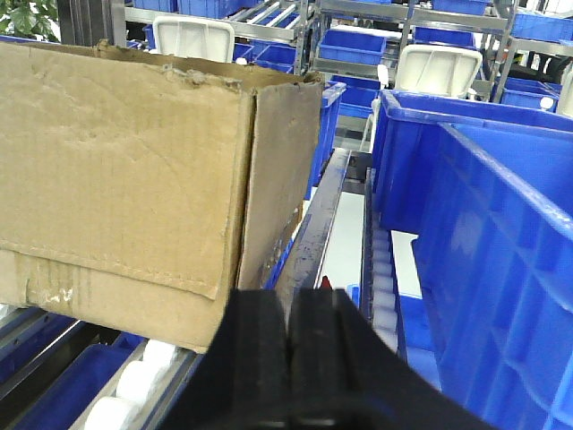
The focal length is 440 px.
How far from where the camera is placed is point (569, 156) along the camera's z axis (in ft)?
1.698

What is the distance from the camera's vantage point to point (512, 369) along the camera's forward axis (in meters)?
0.229

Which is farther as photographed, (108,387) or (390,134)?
(390,134)

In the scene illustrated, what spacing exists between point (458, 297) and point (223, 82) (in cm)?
23.9

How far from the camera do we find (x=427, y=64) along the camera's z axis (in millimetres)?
2082

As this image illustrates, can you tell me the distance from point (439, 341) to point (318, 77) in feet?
0.980

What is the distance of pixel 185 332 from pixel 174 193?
107mm

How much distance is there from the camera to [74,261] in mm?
317

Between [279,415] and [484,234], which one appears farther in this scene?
[484,234]

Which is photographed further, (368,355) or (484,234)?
(484,234)

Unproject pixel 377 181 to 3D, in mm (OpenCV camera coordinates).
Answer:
(150, -31, 723)

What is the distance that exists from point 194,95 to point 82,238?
13.5 centimetres

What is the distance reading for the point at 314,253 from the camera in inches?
18.82

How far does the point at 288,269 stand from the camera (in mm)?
441

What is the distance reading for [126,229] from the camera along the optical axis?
29.9 centimetres

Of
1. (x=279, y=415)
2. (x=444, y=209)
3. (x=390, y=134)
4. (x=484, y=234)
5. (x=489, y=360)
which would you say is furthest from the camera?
(x=390, y=134)

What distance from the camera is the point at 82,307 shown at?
332mm

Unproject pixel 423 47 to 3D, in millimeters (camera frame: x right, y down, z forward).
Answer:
(651, -720, 2092)

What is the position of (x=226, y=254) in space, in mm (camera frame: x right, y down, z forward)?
(-39, 36, 292)

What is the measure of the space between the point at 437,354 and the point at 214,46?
6.989ft

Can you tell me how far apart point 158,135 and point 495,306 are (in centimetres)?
22.9

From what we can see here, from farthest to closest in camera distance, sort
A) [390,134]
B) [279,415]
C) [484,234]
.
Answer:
[390,134] → [484,234] → [279,415]

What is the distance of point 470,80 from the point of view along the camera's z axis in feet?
6.908
